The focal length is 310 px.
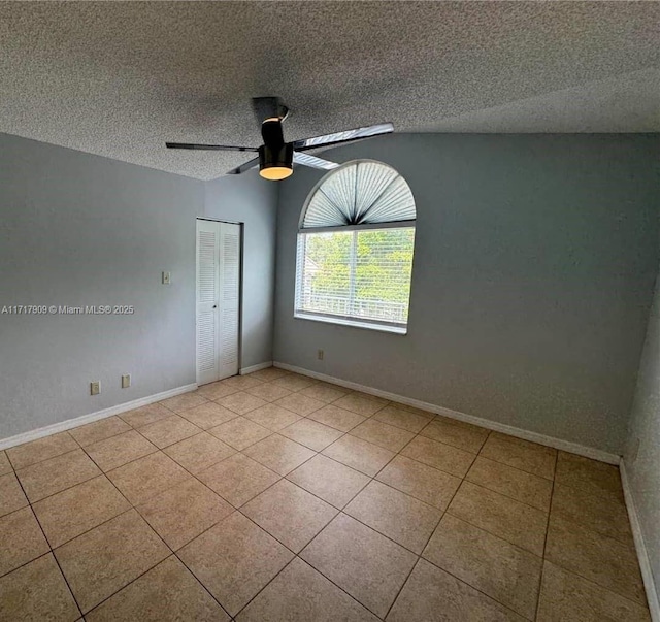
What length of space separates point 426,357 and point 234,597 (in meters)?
2.52

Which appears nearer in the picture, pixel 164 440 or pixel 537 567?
pixel 537 567

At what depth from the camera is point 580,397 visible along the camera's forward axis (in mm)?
2590

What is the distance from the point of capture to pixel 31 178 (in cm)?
239

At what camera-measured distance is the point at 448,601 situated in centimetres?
139

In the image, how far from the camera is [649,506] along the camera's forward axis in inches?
65.9

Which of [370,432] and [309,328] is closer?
[370,432]

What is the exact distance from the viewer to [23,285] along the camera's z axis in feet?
7.91

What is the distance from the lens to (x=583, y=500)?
207cm

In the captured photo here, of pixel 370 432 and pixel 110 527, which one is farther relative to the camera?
pixel 370 432

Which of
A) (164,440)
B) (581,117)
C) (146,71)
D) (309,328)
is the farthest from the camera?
(309,328)

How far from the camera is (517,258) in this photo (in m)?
2.76

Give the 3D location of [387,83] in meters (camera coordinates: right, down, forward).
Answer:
(0.30, -1.19, 1.62)

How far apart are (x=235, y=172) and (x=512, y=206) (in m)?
2.37

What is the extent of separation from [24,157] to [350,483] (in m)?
3.41

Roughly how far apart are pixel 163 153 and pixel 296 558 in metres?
3.07

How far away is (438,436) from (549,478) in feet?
2.71

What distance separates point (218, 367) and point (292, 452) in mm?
1919

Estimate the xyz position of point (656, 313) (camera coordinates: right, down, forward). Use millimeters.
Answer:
(2277, 14, 2166)

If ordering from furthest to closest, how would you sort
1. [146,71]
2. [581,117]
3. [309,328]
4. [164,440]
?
1. [309,328]
2. [164,440]
3. [581,117]
4. [146,71]

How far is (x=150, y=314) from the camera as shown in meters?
3.20

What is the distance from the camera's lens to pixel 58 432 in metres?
2.65

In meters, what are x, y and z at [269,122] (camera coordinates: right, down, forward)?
(-0.34, -1.07, 1.76)
